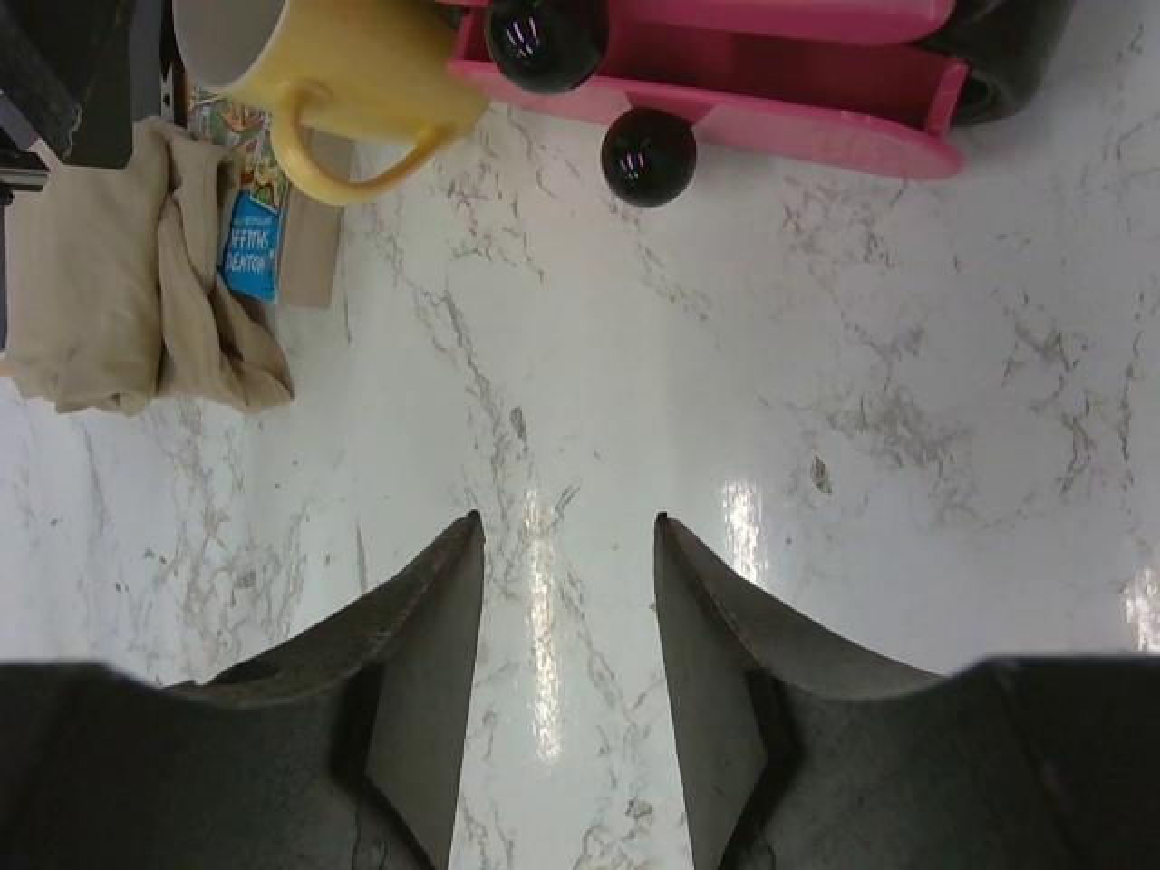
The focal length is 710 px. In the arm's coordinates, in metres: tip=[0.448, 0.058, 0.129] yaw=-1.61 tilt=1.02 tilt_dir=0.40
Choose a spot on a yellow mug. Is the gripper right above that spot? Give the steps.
Yellow mug: at (348, 67)
Spot straight below the gripper: (761, 500)
Error right in the picture ≈ -0.113 m
Error up in the picture ≈ 0.150 m
Picture right, in the arm's axes = (cos(yaw), sin(yaw)) = (cos(-1.61), sin(-1.61)) = (-0.039, -0.999)
Picture up, in the arm's axes = (-sin(yaw), cos(yaw)) = (0.999, -0.039)
Move = error right * picture right + error up * picture up = -0.113 * (-0.039, -0.999) + 0.150 * (0.999, -0.039) = (0.154, 0.107) m
New position = tip + move = (0.448, 0.058) + (0.154, 0.107) = (0.602, 0.165) m
Length of the move = sqrt(0.154^2 + 0.107^2) = 0.188 m
Lined up (within 0.02 m)? 0.188 >= 0.02, so no
